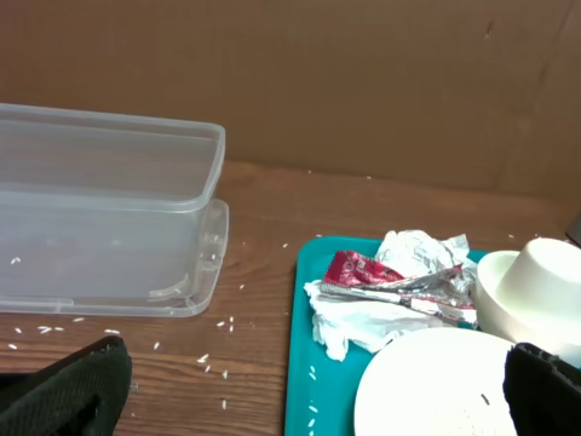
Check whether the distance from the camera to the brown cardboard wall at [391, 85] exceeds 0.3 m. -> Yes.
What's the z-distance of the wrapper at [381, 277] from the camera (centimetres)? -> 32.8 cm.
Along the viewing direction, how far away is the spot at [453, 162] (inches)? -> 23.7 in.
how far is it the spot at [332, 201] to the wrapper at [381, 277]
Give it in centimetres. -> 22.1 cm.
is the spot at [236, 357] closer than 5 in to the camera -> No.
